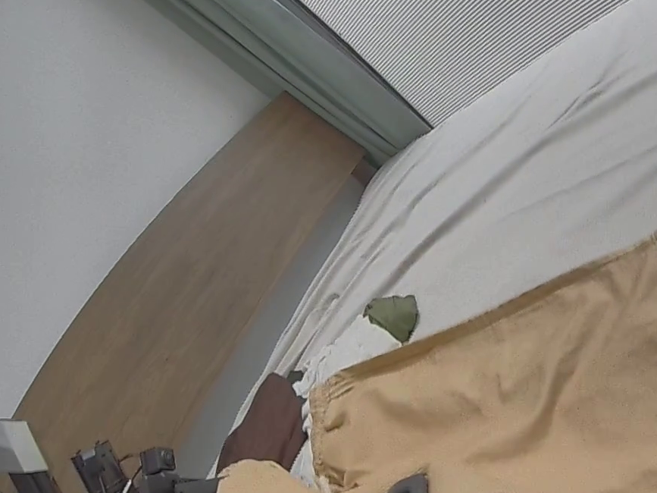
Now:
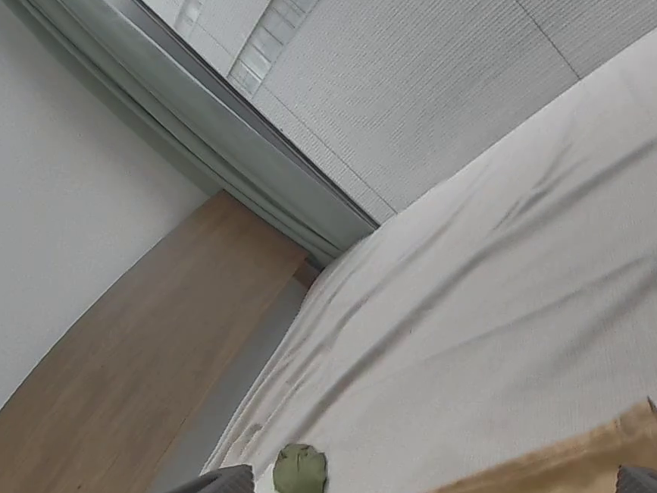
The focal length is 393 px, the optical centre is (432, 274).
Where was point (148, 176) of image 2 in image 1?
[213, 81]
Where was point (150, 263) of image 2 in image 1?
[223, 159]
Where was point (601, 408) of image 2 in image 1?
[640, 231]
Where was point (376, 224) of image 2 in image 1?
[430, 122]
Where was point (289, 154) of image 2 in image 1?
[350, 56]
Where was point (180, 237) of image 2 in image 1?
[249, 136]
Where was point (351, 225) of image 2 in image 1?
[409, 124]
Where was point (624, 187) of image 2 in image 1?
out of view
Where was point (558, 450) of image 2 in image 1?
[611, 258]
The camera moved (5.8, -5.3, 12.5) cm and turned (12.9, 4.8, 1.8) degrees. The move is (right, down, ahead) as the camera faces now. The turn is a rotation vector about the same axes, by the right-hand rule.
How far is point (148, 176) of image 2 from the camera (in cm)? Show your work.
Match in image 1: (213, 81)
Lens distortion: too large to triangulate
Depth ~ 114.9 cm
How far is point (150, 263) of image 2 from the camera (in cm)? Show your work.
Match in image 1: (223, 159)
Lens distortion: too large to triangulate
Depth ~ 99.0 cm
